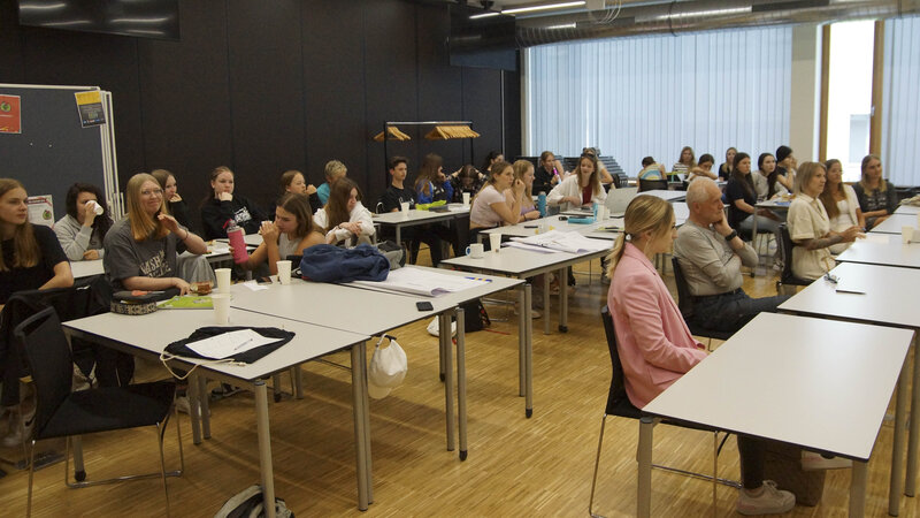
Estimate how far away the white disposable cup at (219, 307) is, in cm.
302.9
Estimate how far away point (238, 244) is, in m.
4.113
